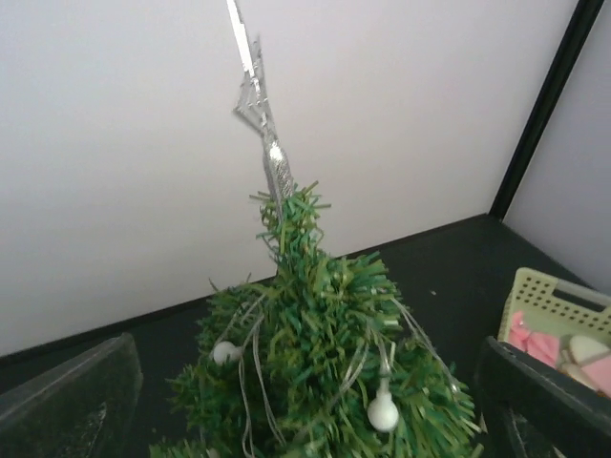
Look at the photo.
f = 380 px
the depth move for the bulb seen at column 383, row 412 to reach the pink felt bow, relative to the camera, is farther
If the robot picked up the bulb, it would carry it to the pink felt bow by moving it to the right in the frame.
